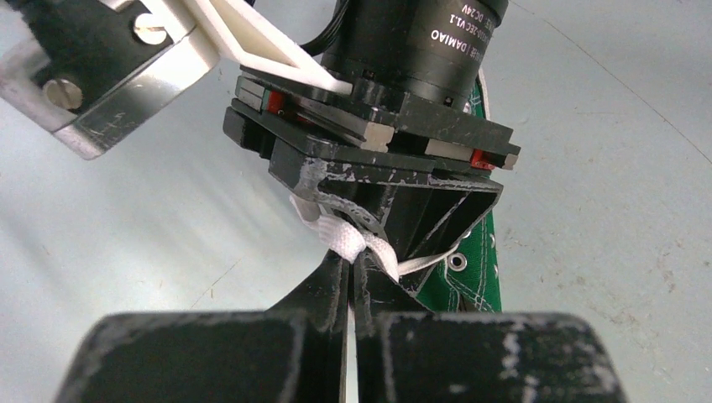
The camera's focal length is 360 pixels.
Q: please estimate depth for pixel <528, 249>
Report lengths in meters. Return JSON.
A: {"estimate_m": 0.242}
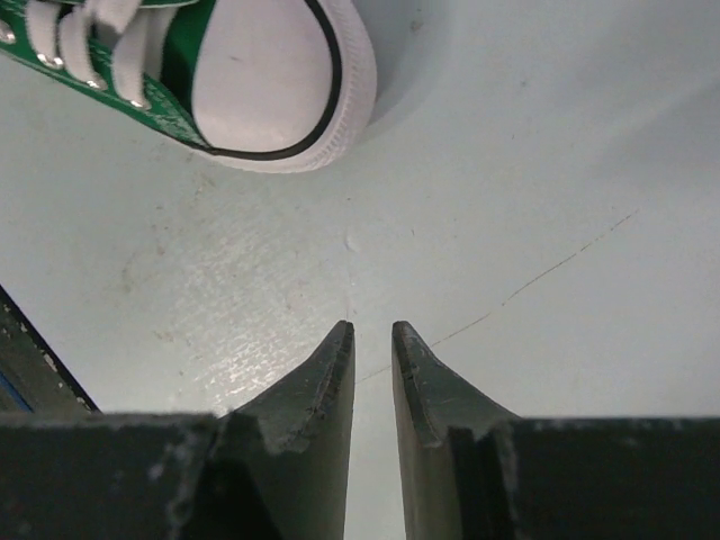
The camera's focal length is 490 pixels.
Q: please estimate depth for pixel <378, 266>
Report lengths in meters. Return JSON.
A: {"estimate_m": 0.230}
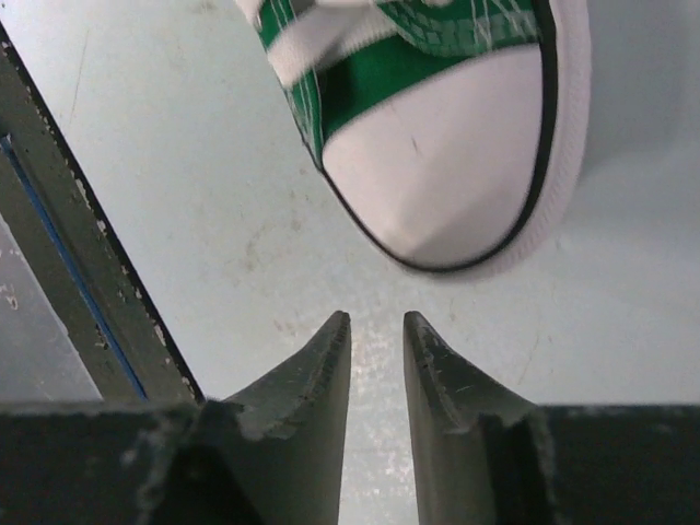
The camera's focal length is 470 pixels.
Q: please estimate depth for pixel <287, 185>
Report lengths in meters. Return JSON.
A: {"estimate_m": 0.211}
